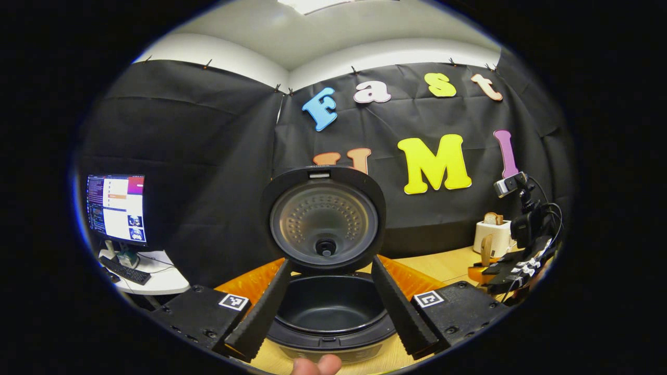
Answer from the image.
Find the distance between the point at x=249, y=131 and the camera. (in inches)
33 in.
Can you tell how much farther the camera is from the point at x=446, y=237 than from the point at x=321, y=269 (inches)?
11 in.
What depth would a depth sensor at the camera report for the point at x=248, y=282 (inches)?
4 in.
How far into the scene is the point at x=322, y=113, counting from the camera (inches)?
36 in.
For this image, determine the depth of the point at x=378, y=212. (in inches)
10 in.
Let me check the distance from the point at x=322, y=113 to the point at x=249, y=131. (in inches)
18 in.
